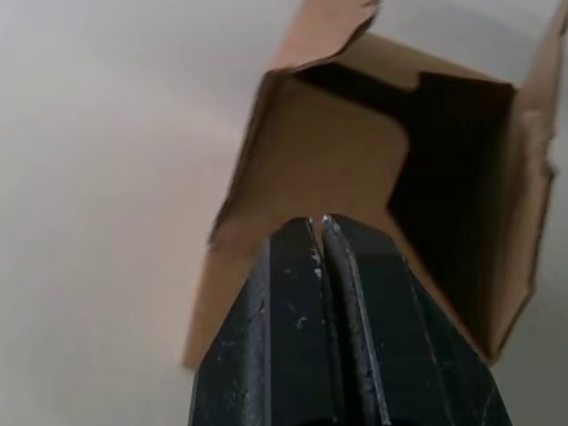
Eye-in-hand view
Question: Tell me which of the surface at (367, 302) and the surface at (56, 419) sits nearer to the lens.
Answer: surface at (367, 302)

Question: Now find how far the surface at (247, 300) is from the surface at (56, 419). [centimetres] No need to be exact. Just the number.
Answer: 9

Question: What's the range from the camera to the surface at (247, 300)? [centimetres] No need to be exact. Just the number.
Answer: 7

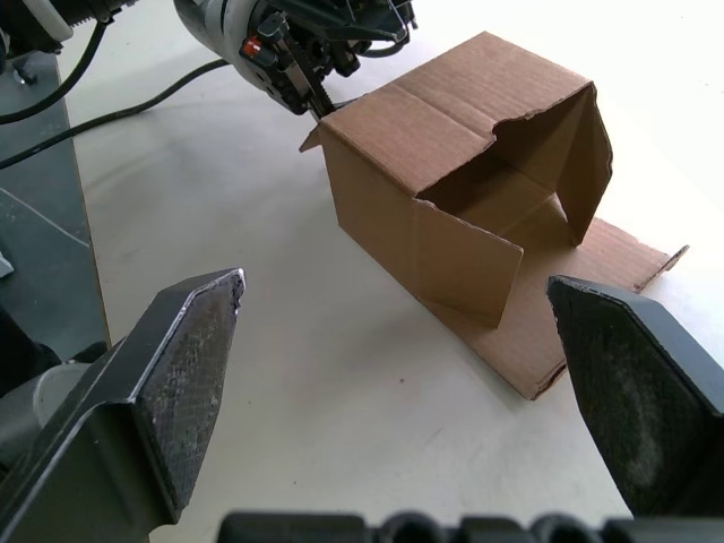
Question: Tell me which of the surface at (72, 398) and the surface at (118, 204) sits nearer to the lens.
Answer: surface at (72, 398)

Question: Now find how far the surface at (625, 398) is from the surface at (635, 289). [centimetres] No need to be exact. Just the number.
Answer: 14

Question: What's the range from the camera to the surface at (625, 398)? [centimetres] No need to be exact. Just the number.
Answer: 7

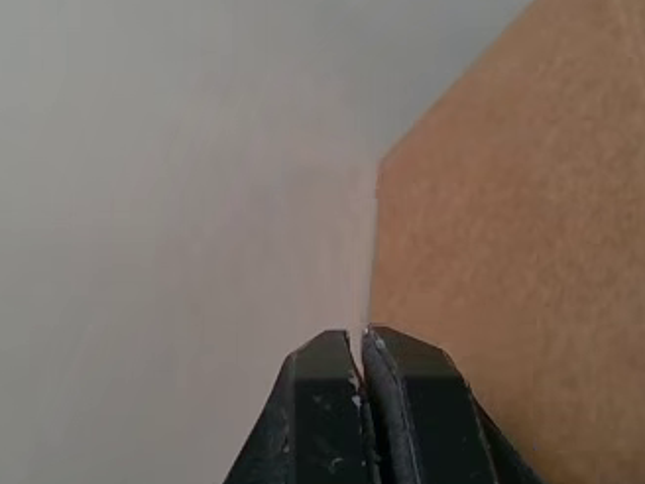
Question: Tell me which of the box at pixel (594, 274) and the surface at (467, 148) sits nearer to the lens.
Answer: box at pixel (594, 274)

Question: Now find how far the box at pixel (594, 274) is from the surface at (632, 333). [centimetres] No need to be exact. Just the number.
Answer: 1

Question: What's the range from the camera to the surface at (341, 447)? [centimetres] No need to be exact. Just the number.
Answer: 7

